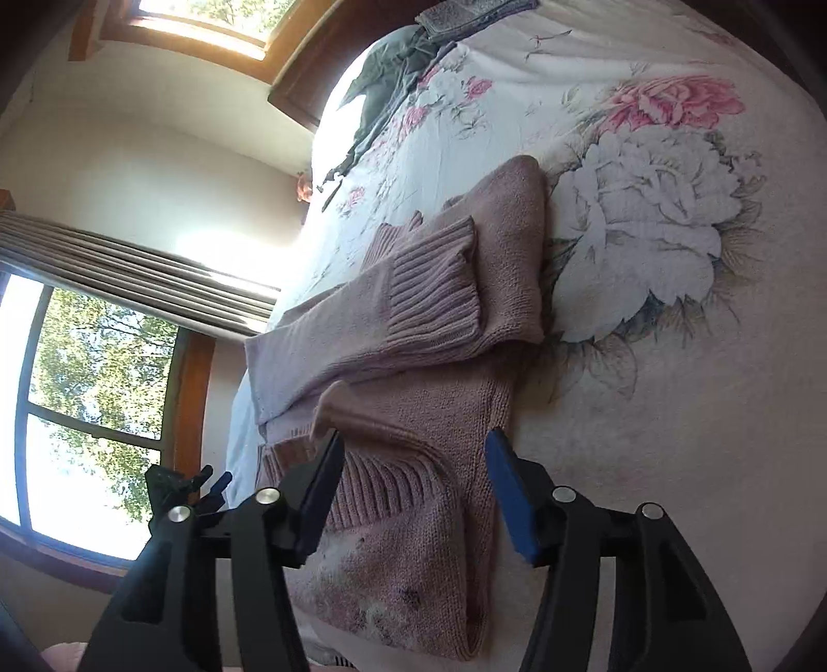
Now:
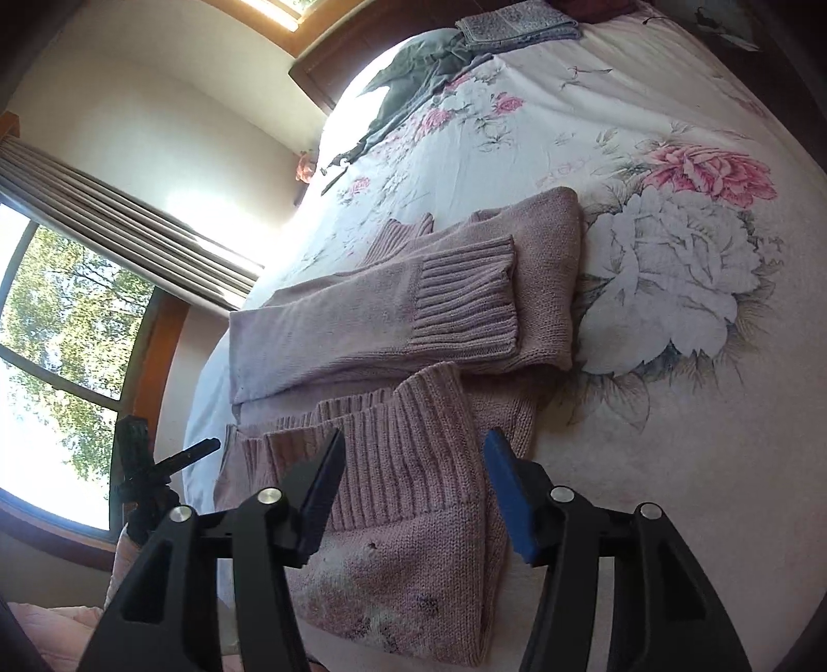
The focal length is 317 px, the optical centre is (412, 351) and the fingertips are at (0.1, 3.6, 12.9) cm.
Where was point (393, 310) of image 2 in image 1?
[372, 312]
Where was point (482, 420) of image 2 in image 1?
[458, 406]
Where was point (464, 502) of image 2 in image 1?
[439, 493]
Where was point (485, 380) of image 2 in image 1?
[458, 366]
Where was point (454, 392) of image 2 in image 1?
[429, 383]
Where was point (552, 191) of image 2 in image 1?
[509, 162]
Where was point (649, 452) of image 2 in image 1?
[639, 420]
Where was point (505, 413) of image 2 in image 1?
[479, 396]
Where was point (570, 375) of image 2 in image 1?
[543, 347]
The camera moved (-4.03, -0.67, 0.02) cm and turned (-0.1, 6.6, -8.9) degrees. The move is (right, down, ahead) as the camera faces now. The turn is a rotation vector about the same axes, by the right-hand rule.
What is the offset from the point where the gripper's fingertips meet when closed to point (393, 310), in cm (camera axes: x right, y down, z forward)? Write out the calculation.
In image 1: (372, 312)
Lens distortion: small
Corrected for the turn = (372, 312) rotated by (0.1, -6.6, 8.9) degrees = (341, 302)
Disparity in x = 341 - 393 = -52 px
Pixels from centre = 341 - 412 = -71 px
Depth = (focal length * move right - pixels from centre * move ahead) / disparity = (317 * (-4.03) - (-71) * 0.02) / (-52) = (-1277.51 - (-1.42)) / (-52) = -1276.09 / (-52) = 24.5 cm
Right of the camera = (x - centre x) * depth / focal length = (393 - 412) * 24.5 / 317 = -1.5 cm
Down from the camera = (y - centre y) * depth / focal length = (310 - 351) * 24.5 / 317 = -3.2 cm
From the fingertips = (right, down, depth) - fingertips = (-1.5, -3.2, 24.5) - (0.1, 3.6, 12.9) = (-1.6, -6.8, 11.6) cm
Would closing now pinch that exact spot? no
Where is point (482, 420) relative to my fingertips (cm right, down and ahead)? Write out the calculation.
In image 1: (458, 406)
Lens distortion: small
Corrected for the turn = (458, 406) rotated by (0.1, -6.6, 8.9) degrees = (412, 409)
Disparity in x = 412 - 482 = -70 px
Pixels from centre = 412 - 412 = 0 px
Depth = (focal length * move right - pixels from centre * move ahead) / disparity = (317 * (-4.03) - 0 * 0.02) / (-70) = (-1277.51 - 0) / (-70) = -1277.51 / (-70) = 18.3 cm
Right of the camera: about 4.2 cm
Down from the camera: about 4.1 cm
From the fingertips = (right, down, depth) - fingertips = (4.2, 4.1, 18.3) - (0.1, 3.6, 12.9) = (4.1, 0.5, 5.4) cm
Would closing now pinch that exact spot? no
